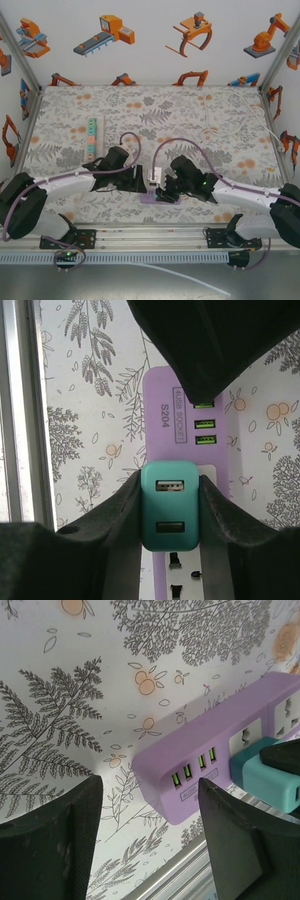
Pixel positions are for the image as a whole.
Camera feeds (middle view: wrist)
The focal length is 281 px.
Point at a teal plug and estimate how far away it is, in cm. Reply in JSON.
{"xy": [170, 506], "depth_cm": 12.1}
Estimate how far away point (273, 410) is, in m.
0.198
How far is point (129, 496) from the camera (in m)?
0.109
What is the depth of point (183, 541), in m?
0.120
